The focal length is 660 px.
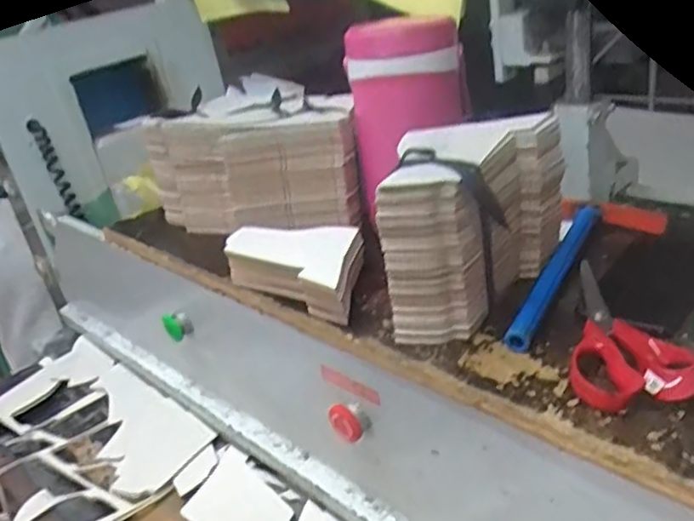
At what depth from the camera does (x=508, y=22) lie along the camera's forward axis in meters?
0.77

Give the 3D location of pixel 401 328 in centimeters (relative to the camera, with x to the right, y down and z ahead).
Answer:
(4.7, 5.8, 56.8)

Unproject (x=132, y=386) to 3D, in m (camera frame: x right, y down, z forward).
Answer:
(-0.353, 0.206, 1.088)

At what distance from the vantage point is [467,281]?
549 mm

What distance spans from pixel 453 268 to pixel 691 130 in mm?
1045

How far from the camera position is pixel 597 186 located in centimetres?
77.5

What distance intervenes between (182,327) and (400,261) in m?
0.44

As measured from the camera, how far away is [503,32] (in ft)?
2.54

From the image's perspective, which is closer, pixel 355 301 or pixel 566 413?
pixel 566 413

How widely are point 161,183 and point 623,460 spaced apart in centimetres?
72.2

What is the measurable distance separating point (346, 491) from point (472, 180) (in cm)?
39.1

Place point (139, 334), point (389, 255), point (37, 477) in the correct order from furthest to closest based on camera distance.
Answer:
point (139, 334)
point (37, 477)
point (389, 255)

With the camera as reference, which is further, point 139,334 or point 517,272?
point 139,334

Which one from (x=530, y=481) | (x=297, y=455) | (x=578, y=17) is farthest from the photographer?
(x=297, y=455)

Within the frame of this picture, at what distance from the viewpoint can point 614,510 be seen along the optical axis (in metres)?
0.56

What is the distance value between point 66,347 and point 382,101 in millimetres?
877

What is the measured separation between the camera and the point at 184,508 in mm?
820

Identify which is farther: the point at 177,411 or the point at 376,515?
the point at 177,411

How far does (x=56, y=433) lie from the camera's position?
103.0 cm

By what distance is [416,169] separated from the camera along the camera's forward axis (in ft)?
1.81

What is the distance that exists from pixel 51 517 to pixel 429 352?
584mm

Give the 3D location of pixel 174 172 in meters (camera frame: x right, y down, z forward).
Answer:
(-0.234, -0.120, 0.901)

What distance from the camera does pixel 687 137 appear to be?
1.34 meters
